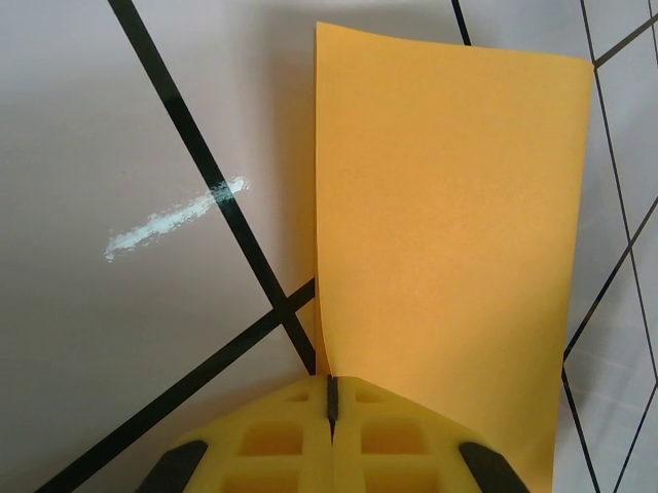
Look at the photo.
Of pixel x=537, y=47 and pixel x=390, y=24, the more distant from the viewpoint is pixel x=537, y=47.
The depth of the paper seen at x=452, y=205 is 12 centimeters.
The depth of pixel x=325, y=354 is 9 centimeters.
